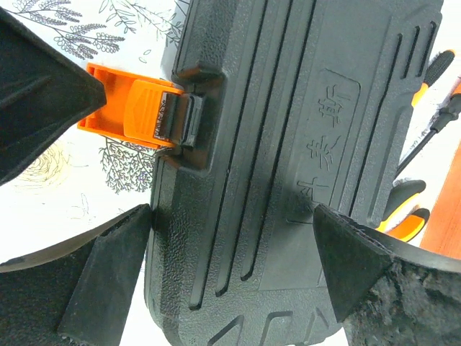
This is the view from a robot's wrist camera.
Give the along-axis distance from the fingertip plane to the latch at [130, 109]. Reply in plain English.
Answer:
About 3.7 cm along the axis.
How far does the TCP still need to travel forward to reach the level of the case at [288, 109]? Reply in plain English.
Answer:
Roughly 2.8 cm.
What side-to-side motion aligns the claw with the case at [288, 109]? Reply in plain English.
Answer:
2.7 cm to the right.
